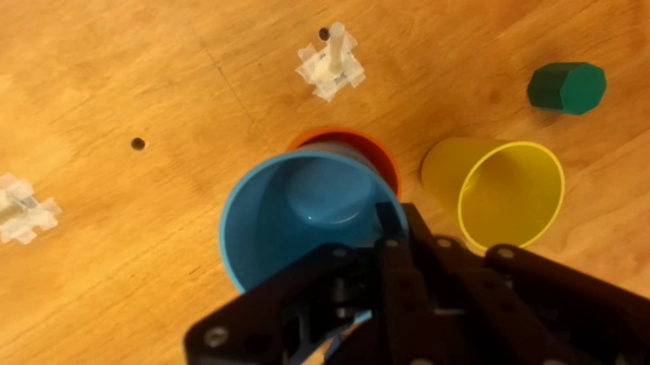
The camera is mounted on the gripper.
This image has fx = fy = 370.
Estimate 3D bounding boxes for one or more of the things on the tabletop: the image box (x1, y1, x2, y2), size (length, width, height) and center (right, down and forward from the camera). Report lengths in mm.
1. green octagonal block: [528, 62, 606, 115]; [38, 36, 41]; [192, -77, 302] mm

